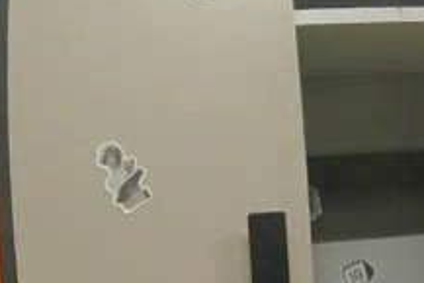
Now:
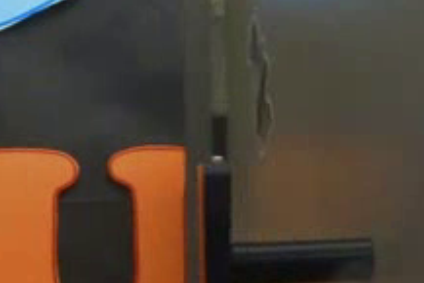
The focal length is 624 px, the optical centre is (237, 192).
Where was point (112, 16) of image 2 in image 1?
hidden
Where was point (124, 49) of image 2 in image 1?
hidden
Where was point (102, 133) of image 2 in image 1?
hidden
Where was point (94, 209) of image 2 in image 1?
hidden
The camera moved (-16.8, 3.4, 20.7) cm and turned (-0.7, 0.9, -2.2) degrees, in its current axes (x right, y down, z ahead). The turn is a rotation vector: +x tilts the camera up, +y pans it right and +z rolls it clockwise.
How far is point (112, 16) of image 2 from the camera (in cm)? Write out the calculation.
In image 1: hidden, so can't triangulate
Depth ≈ 75.7 cm
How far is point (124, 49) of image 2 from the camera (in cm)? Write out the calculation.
In image 1: hidden, so can't triangulate
Depth ≈ 75.9 cm
